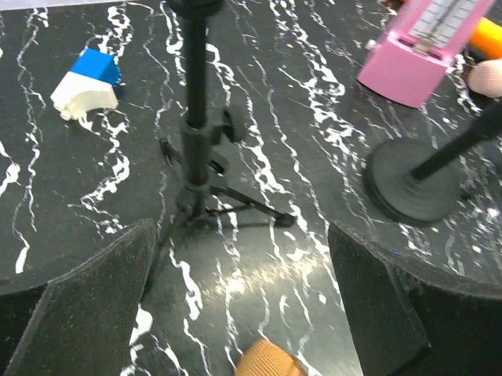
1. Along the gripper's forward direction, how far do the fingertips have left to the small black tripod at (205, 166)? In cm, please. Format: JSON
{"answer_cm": 5.8}
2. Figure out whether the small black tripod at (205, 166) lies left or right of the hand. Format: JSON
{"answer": "left"}
